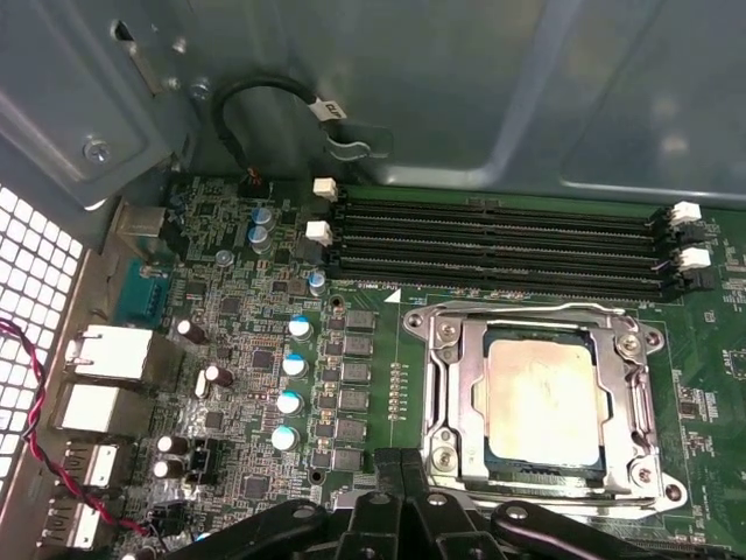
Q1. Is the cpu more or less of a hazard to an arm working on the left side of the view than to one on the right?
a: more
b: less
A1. b

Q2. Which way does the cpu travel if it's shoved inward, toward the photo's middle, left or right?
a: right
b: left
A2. b

